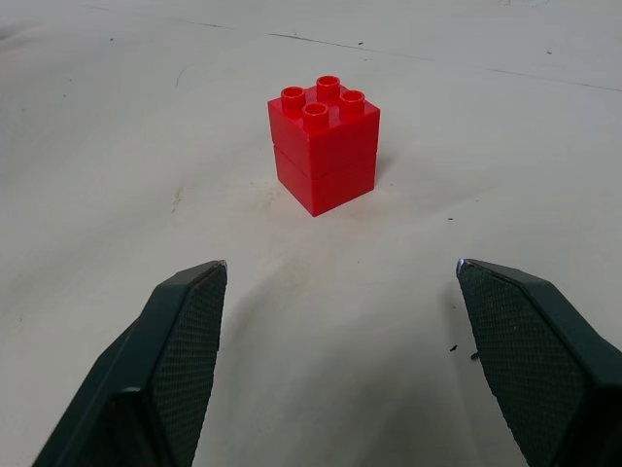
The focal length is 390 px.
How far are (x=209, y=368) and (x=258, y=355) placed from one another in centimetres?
2.5

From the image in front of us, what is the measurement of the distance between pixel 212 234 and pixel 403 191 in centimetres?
7.6

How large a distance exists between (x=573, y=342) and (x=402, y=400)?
4.7 centimetres

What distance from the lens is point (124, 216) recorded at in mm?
154

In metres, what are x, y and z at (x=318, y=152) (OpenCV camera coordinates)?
(0.003, -0.027, 0.131)

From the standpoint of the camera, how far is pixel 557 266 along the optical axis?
12.0 centimetres

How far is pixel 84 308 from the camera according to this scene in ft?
0.403

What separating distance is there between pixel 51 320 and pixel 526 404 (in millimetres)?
132

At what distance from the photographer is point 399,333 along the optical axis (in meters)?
0.110

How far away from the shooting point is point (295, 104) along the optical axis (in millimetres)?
136

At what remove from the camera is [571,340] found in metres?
0.063

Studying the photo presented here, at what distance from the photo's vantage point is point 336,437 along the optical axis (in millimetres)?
93

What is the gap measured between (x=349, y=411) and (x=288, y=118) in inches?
3.72

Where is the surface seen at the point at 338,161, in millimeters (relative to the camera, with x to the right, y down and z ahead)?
(11, -25, 139)

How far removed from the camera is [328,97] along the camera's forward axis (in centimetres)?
14.0

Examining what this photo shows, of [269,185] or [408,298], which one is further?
[269,185]

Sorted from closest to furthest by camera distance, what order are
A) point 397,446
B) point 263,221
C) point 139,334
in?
point 139,334
point 397,446
point 263,221

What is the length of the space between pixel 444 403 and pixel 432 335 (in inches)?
0.75

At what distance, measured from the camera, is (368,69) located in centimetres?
23.2

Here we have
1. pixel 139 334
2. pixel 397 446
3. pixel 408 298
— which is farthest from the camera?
pixel 408 298

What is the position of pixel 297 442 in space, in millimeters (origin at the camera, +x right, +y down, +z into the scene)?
(-3, 51, 92)

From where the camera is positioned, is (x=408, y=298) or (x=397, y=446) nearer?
(x=397, y=446)
